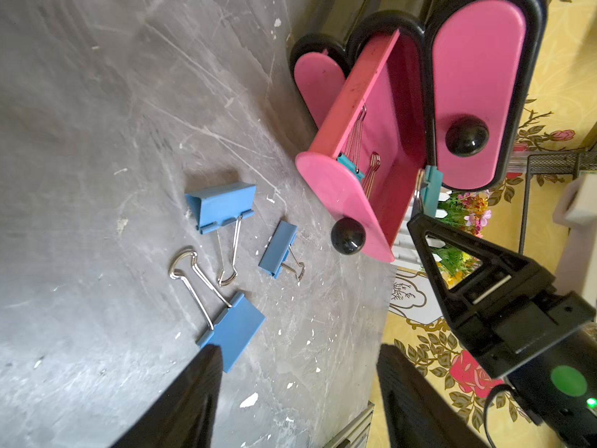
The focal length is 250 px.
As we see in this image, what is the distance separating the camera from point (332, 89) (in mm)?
232

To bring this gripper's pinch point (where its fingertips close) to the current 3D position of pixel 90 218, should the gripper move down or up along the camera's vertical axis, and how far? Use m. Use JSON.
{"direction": "up", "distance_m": 0.051}

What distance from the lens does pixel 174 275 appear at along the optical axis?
17.2cm

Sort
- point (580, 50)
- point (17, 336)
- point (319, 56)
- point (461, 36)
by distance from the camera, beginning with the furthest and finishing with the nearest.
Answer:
1. point (580, 50)
2. point (319, 56)
3. point (461, 36)
4. point (17, 336)

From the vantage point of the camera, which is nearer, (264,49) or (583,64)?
(264,49)

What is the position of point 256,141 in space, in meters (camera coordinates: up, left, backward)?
(0.069, 0.037, -0.221)

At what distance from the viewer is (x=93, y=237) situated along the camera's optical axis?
0.134 metres

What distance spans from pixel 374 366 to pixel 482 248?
612mm

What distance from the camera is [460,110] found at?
0.215 m

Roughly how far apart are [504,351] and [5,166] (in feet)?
0.890

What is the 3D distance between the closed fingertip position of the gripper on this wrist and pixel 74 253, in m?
0.124

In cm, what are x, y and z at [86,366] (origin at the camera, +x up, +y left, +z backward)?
(-7.5, 11.9, -14.0)

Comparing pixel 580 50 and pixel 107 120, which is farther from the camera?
pixel 580 50

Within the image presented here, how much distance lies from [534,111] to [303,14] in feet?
2.038

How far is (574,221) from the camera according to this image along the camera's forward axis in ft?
0.589

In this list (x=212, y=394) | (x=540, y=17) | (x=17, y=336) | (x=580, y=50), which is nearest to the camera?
(x=212, y=394)

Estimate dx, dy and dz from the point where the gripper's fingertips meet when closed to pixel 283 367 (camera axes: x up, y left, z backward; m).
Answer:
(-0.116, 0.018, -0.214)

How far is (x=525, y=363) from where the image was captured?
0.164m

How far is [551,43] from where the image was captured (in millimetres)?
429

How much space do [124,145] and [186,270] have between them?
86 millimetres

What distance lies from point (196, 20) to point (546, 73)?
0.650 metres

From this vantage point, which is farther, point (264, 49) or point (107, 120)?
point (264, 49)

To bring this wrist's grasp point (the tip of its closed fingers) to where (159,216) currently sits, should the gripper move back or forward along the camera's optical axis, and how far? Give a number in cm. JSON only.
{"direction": "forward", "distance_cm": 6.4}

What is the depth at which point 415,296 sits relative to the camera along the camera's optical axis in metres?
0.761

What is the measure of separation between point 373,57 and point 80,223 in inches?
8.34

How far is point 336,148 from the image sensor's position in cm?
15.8

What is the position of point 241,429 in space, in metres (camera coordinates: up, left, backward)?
(-0.196, 0.059, -0.260)
